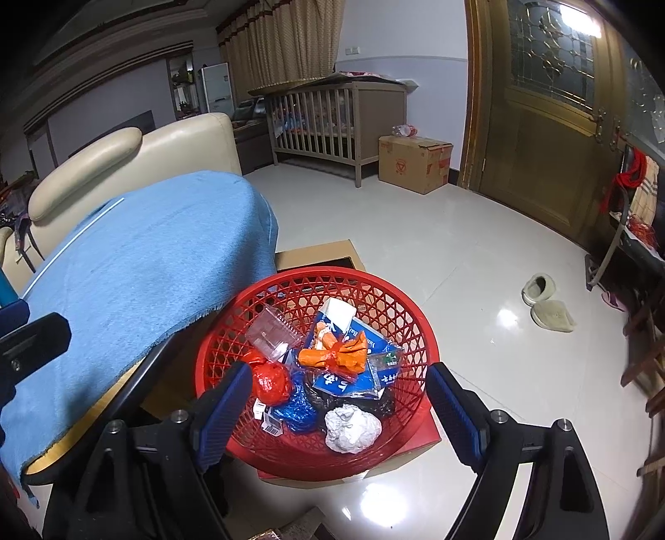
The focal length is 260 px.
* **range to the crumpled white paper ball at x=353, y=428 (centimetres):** 22.6
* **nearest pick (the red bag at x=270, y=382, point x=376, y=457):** point x=376, y=457
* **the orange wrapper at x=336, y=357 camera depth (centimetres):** 24.6
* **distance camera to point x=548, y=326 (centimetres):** 83.4
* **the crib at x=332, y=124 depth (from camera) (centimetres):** 167.3
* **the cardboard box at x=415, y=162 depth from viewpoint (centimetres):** 161.8
